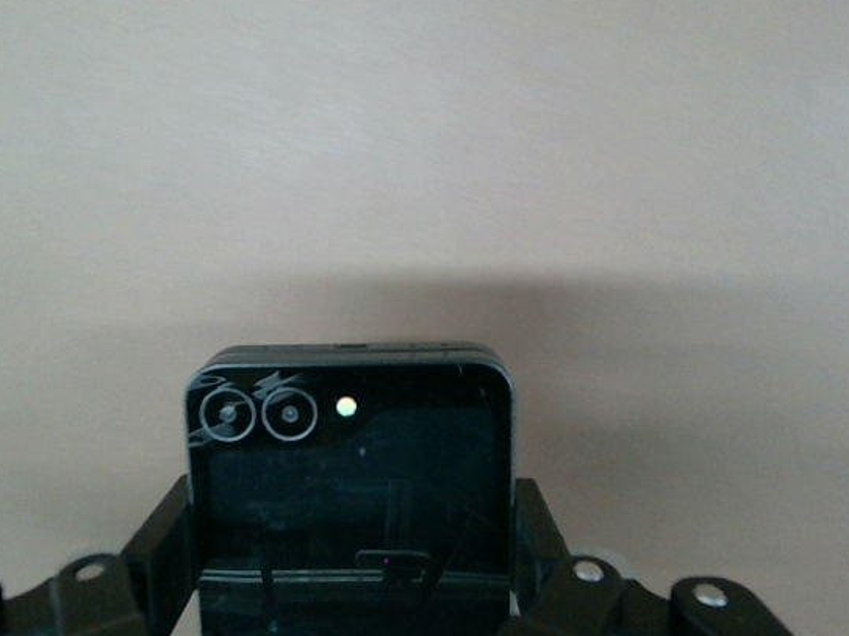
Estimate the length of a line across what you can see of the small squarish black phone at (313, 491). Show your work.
Physical size ≈ 6.9 cm
Edge pixels: (191, 491), (512, 491)
Size in pixels = 512 − 191 = 321 px
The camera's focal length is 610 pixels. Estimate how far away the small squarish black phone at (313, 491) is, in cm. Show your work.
Distance = focal length × physical size ÷ size in pixels = 610 × 6.9 ÷ 321 = 13.1 cm
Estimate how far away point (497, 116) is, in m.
0.216
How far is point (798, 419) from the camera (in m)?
0.225
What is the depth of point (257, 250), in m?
0.225
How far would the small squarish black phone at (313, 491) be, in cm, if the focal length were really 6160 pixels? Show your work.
Distance = focal length × physical size ÷ size in pixels = 6160 × 6.9 ÷ 321 = 132.4 cm
